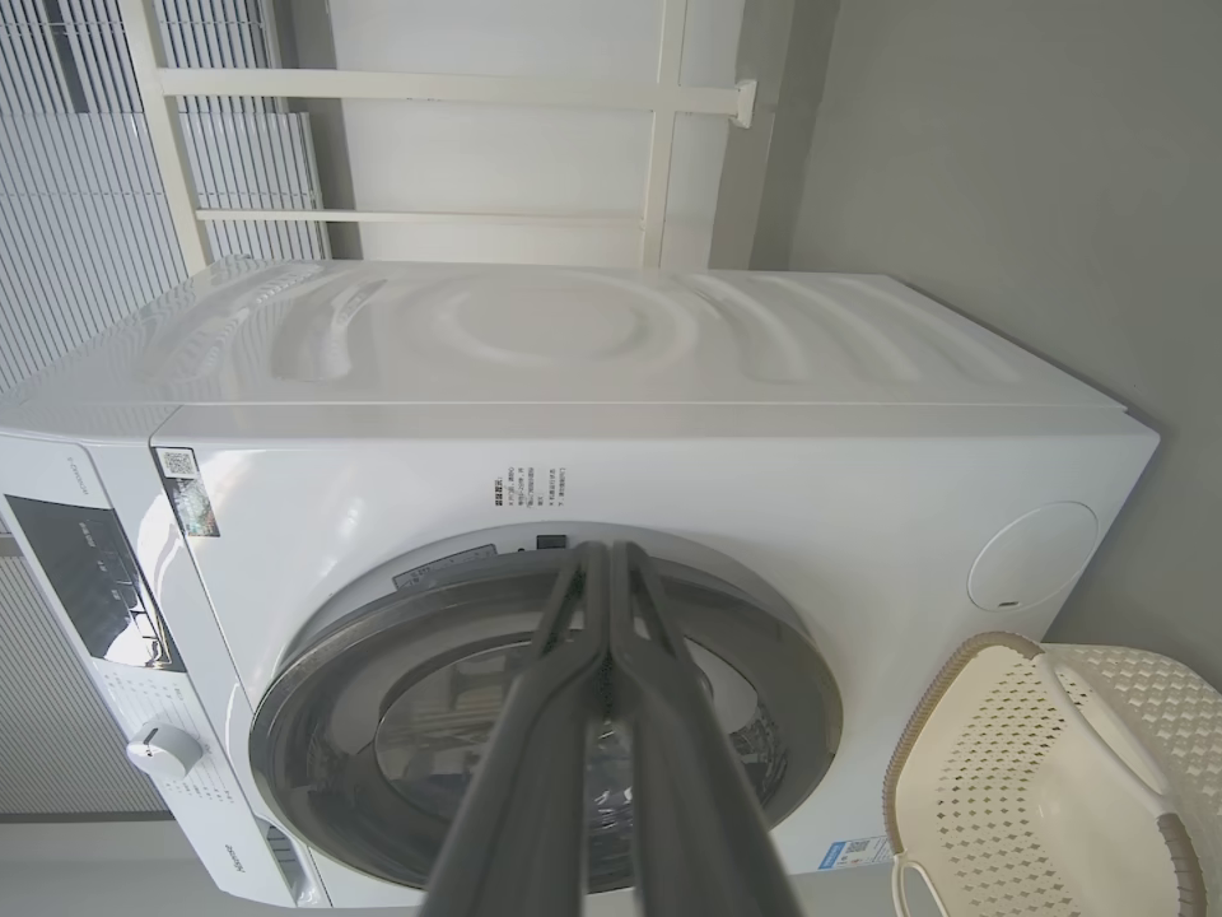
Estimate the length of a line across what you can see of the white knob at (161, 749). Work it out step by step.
True size ≈ 5.4 cm
Opposite edges: (139, 731), (187, 771)
Apparent size = √((187 - 139)² + (771 - 731)²) = 62 px
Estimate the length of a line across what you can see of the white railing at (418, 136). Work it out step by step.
True size ≈ 88.8 cm
Opposite edges: (152, 136), (671, 136)
Apparent size = 671 - 152 = 519 px
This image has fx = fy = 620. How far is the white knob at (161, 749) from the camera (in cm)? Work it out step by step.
Depth = focal length × true size / apparent size = 620 × 5.4 / 62 = 54.0 cm
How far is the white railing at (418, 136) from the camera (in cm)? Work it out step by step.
Depth = focal length × true size / apparent size = 620 × 88.8 / 519 = 106.1 cm
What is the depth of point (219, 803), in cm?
59.8
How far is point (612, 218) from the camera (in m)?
1.23
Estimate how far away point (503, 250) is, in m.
1.28
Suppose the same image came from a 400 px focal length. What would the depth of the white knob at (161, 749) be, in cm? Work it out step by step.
Depth = focal length × true size / apparent size = 400 × 5.4 / 62 = 34.8 cm
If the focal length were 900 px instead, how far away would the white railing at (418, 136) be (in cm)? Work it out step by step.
Depth = focal length × true size / apparent size = 900 × 88.8 / 519 = 154.0 cm
